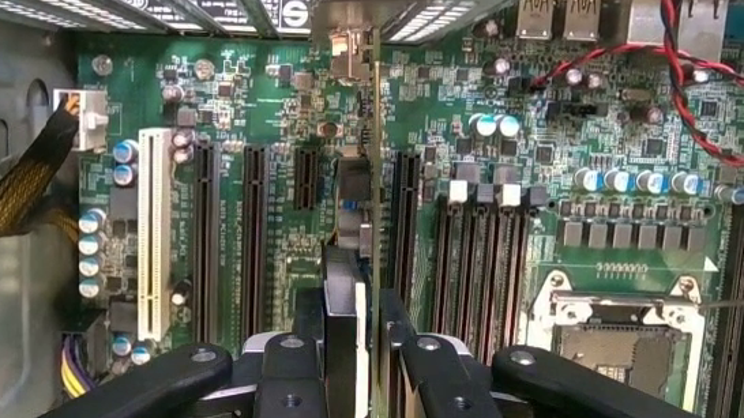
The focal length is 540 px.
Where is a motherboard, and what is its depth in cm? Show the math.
Position in the image: (555, 218)
Opposite edges: (81, 187), (733, 234)
Span in pixels = √((733 - 81)² + (234 - 187)²) = 654 px
Real span ≈ 27.5 cm
Distance = focal length · real span / span in pixels = 540 · 27.5 / 654 = 22.7 cm
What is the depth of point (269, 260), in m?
0.227
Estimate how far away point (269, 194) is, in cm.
22.3
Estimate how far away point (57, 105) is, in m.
0.193
